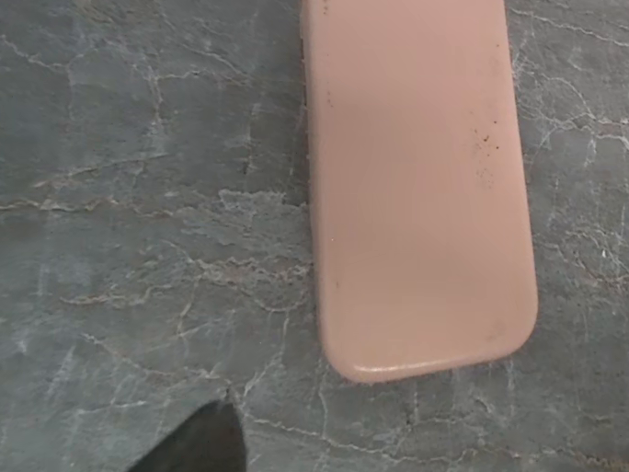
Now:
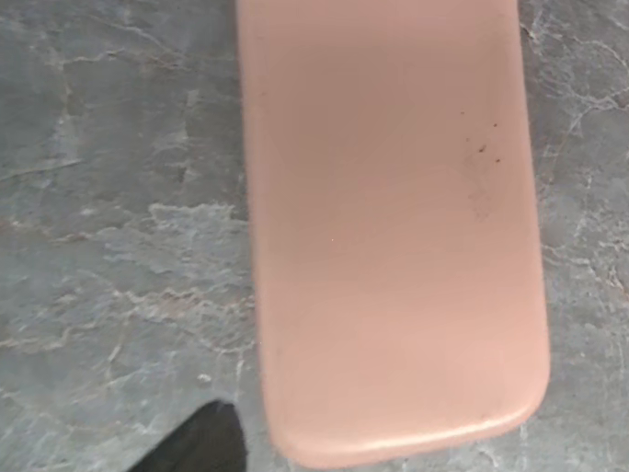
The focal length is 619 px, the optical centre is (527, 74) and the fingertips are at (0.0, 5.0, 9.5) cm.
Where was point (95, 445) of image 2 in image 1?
[166, 387]
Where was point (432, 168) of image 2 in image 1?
[450, 149]
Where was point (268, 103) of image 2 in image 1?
[331, 100]
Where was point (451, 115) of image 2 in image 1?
[463, 114]
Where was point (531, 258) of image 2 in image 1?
[524, 222]
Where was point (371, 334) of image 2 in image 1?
[405, 274]
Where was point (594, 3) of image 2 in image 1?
[556, 50]
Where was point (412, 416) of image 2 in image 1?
[436, 341]
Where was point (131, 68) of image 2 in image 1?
[210, 84]
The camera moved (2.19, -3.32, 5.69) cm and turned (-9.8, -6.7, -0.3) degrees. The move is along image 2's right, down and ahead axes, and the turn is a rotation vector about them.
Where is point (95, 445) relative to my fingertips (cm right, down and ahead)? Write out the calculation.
Same point in image 1: (166, 387)
Lens distortion: small
Without the rotation = (166, 387) rotated by (9.8, 6.7, 0.3) degrees = (275, 249)
Shift in y = 249 - 445 = -196 px
Pixels from centre = 249 - 74 = 175 px
Depth = (focal length × move down - pixels from centre × move ahead) / shift = (619 × (-3.32) - 175 × 5.69) / (-196) = (-2055.08 - 995.75) / (-196) = -3050.83 / (-196) = 15.6 cm
Right of the camera ≈ -10.9 cm
Down from the camera ≈ 8.8 cm
From the fingertips = (right, down, depth) - fingertips = (-10.9, 8.8, 15.6) - (0.0, 5.0, 9.5) = (-10.9, 3.8, 6.1) cm
Would closing now pinch that exact spot? no
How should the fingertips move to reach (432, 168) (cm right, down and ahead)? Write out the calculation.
Same point in image 1: (450, 149)
Lens distortion: small
Without the rotation = (450, 149) rotated by (9.8, 6.7, 0.3) degrees = (523, 42)
Shift in y = 42 - 168 = -126 px
Pixels from centre = 42 - 74 = -32 px
Depth = (focal length × move down - pixels from centre × move ahead) / shift = (619 × (-3.32) - (-32) × 5.69) / (-126) = (-2055.08 - (-182.08)) / (-126) = -1873 / (-126) = 14.9 cm
Right of the camera ≈ -2.3 cm
Down from the camera ≈ 2.1 cm
From the fingertips = (right, down, depth) - fingertips = (-2.3, 2.1, 14.9) - (0.0, 5.0, 9.5) = (-2.3, -2.9, 5.4) cm
Would closing now pinch that exact spot? no
